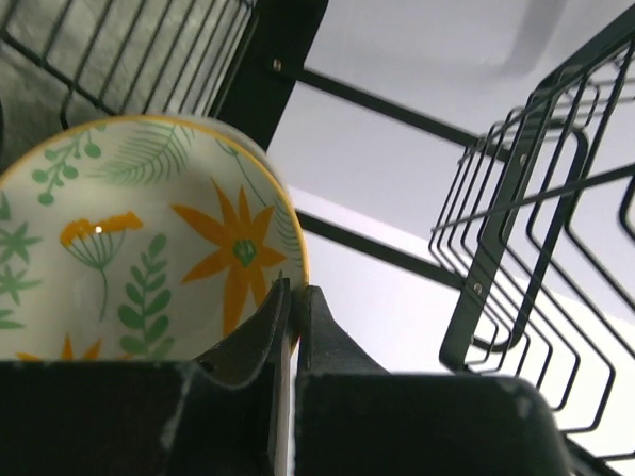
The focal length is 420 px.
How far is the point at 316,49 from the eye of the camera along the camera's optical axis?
14.00 inches

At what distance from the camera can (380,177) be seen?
549 millimetres

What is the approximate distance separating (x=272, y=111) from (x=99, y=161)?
0.162m

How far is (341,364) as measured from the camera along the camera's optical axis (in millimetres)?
78

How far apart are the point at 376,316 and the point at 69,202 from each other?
0.582 m

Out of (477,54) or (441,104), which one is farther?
(441,104)

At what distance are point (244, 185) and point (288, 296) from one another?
0.170ft

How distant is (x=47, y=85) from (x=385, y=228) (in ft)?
1.946

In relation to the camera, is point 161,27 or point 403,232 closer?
point 161,27

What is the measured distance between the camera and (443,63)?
31.3cm

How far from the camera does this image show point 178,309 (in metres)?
0.180

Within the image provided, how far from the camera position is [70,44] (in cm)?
17.7

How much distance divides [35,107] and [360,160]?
1.288 feet

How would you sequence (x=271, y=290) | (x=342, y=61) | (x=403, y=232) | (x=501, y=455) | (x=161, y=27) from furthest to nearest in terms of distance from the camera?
(x=403, y=232) → (x=342, y=61) → (x=161, y=27) → (x=271, y=290) → (x=501, y=455)

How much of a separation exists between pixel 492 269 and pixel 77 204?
24.3cm

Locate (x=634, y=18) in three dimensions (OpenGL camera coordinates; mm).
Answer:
(158, 109, -207)

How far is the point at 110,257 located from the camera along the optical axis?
0.174 m

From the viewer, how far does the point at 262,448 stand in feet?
0.197

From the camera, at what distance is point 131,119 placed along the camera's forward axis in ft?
0.479

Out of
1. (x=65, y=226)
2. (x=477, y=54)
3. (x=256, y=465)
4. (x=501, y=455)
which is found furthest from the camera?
(x=477, y=54)

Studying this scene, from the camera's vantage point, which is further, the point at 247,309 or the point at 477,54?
the point at 477,54

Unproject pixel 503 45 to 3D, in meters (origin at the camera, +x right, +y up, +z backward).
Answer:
(0.123, 0.127, -0.274)

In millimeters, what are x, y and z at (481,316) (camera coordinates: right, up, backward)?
(110, -53, -280)
